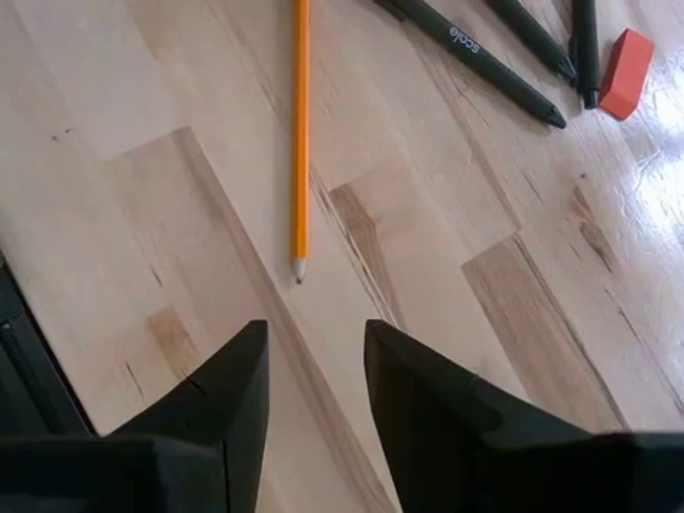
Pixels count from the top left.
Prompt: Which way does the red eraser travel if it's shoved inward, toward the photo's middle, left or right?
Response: left

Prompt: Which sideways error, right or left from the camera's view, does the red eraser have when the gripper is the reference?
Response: right

